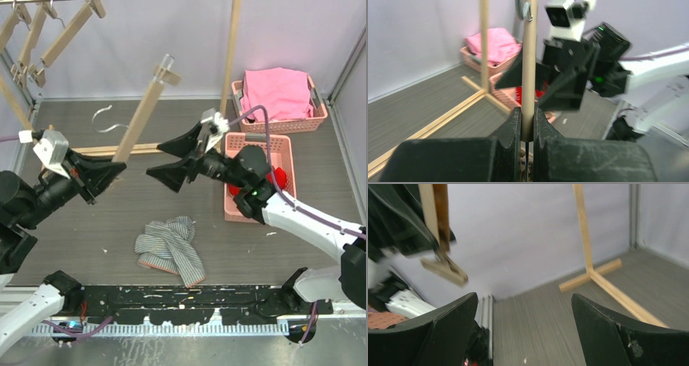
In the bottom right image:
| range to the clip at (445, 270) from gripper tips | 102 millimetres |
